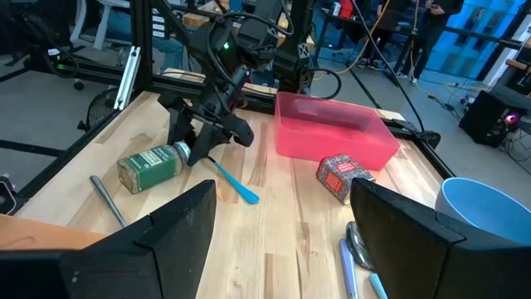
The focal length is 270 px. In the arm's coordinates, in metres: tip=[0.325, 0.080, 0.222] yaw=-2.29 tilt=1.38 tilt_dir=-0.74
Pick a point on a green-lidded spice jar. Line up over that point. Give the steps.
Green-lidded spice jar: pixel (153, 165)
Spot straight below the gripper: below the image
Error right in the image ≈ -0.148 m
Error up in the image ≈ 0.233 m
Image right, in the arm's axes = (cos(yaw), sin(yaw)) = (cos(-2.29), sin(-2.29)) = (-0.659, -0.752)
Image up, in the arm's axes = (-sin(yaw), cos(yaw)) = (0.752, -0.659)
Move = error right × image right + error up × image up = -0.148 × (-0.659, -0.752) + 0.233 × (0.752, -0.659) = (0.273, -0.042) m
New position = tip + move = (0.325, 0.080) + (0.273, -0.042) = (0.598, 0.038) m
Distance to move = √(0.273² + (-0.042)²) = 0.276 m
Lined up to begin with (within 0.02 m)? 0.276 ≥ 0.02, so no
